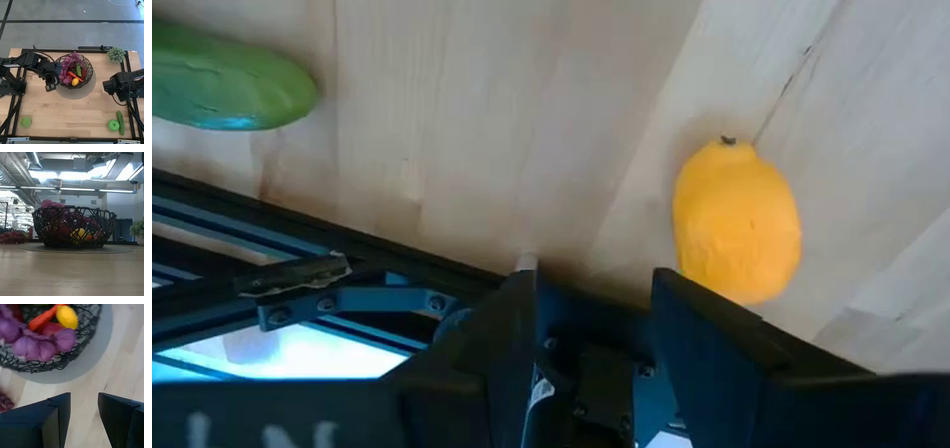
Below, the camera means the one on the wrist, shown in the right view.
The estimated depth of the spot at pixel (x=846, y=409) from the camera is 43 millimeters.
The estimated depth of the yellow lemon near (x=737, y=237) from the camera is 157 millimeters.
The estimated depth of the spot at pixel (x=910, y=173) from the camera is 174 millimeters.
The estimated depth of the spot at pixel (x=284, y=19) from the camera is 175 millimeters.
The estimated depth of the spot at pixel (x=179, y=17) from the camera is 181 millimeters.
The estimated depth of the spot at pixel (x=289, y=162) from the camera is 215 millimeters.
